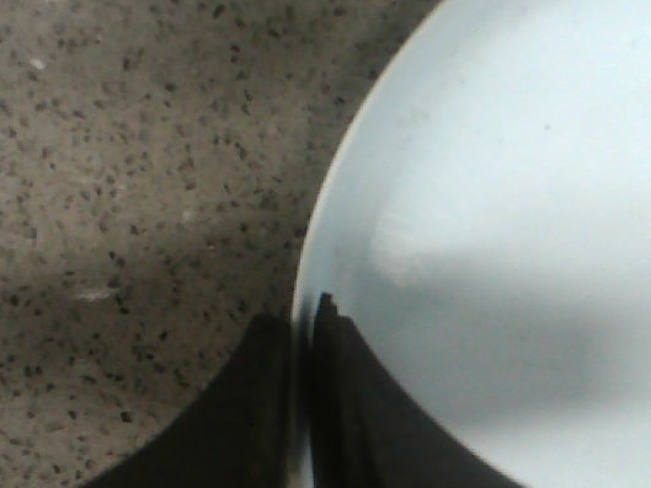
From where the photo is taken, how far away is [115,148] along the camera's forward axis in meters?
0.127

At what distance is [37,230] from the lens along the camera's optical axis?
0.128 metres

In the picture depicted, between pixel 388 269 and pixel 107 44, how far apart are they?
0.077 meters

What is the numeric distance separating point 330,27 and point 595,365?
0.316 feet

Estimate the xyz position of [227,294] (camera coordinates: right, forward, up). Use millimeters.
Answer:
(-21, 131, -11)

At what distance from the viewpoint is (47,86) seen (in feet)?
0.408

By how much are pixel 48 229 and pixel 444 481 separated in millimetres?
98

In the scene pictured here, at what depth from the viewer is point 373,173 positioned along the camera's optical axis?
13.3 centimetres

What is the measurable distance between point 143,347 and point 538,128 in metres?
0.099

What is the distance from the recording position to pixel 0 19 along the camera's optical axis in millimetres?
123

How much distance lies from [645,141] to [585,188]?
0.054ft

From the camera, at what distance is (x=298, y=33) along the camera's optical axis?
0.126 metres

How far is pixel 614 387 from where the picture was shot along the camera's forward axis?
0.143 meters

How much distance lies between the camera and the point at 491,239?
0.137m

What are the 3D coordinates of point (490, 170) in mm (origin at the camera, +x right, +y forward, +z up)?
(36, 135, 16)

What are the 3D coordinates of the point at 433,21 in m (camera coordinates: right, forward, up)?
(0.023, 0.128, 0.047)

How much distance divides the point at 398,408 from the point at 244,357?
2.8 cm

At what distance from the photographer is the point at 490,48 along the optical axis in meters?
0.131
